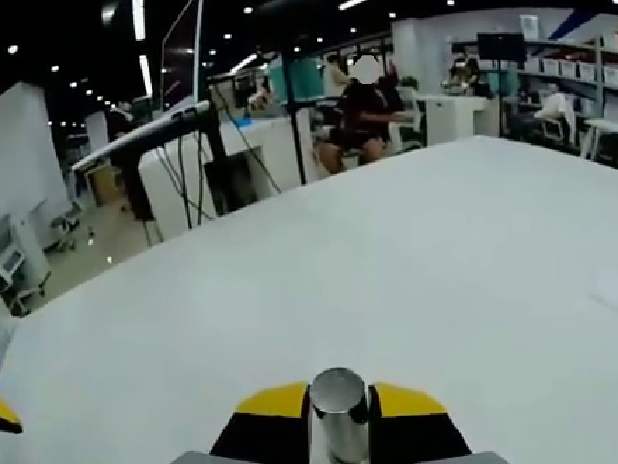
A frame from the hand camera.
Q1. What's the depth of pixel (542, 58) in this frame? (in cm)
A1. ~298.6 centimetres

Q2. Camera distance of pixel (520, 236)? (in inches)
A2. ~10.3 inches

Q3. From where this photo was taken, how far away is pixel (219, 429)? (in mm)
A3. ~141 millimetres

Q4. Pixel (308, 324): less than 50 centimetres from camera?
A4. Yes

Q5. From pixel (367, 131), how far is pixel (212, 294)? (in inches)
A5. ~83.8 inches

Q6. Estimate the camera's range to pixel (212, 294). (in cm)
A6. ~26.7 centimetres

